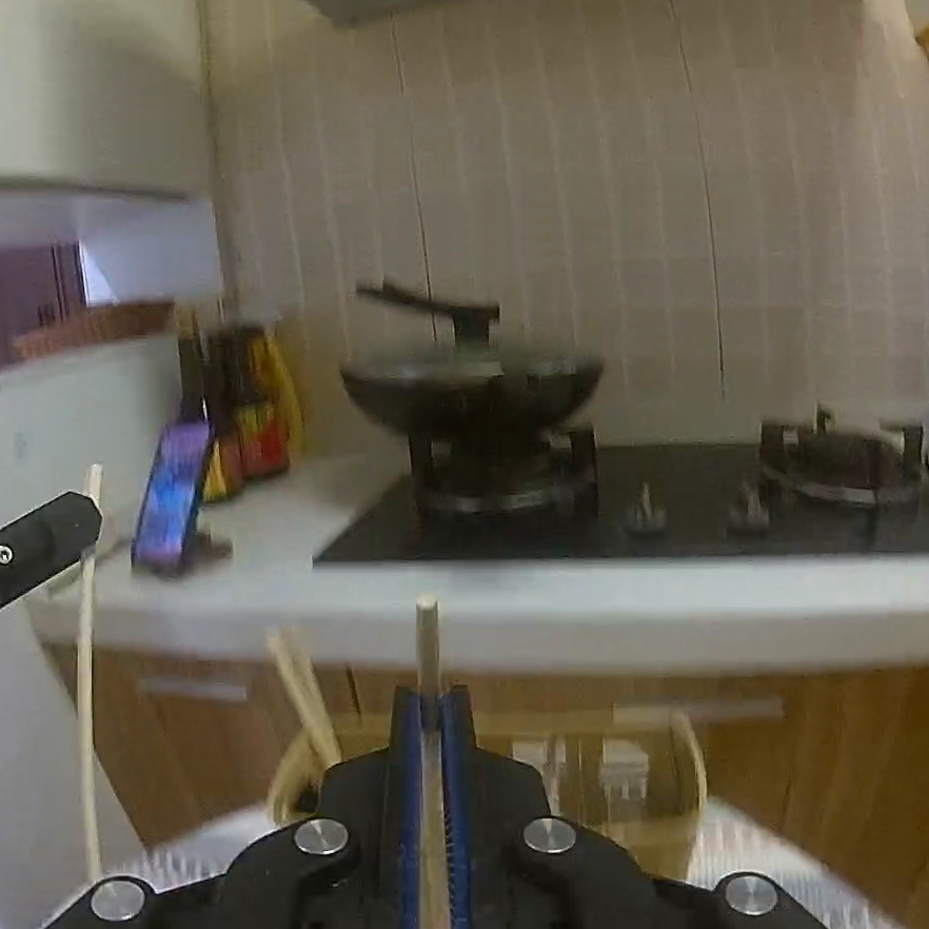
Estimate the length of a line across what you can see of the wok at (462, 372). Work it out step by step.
True size ≈ 21.9 cm
Endpoints: (388, 357), (588, 399)
Size in the image = √((588 - 388)² + (399 - 357)²) = 204 px
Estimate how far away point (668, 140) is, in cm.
77.5
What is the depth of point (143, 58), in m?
0.727
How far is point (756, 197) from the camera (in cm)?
77.3
